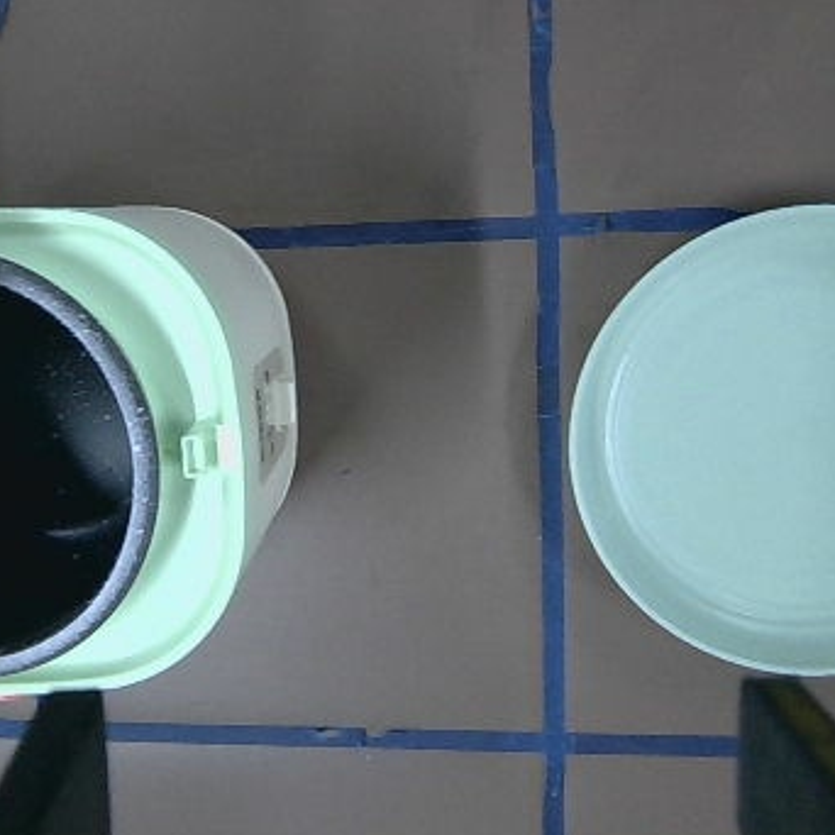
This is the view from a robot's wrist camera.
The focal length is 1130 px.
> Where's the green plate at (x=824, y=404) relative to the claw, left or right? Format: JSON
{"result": "right"}
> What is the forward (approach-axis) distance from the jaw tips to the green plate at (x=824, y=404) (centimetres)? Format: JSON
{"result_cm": 32.3}
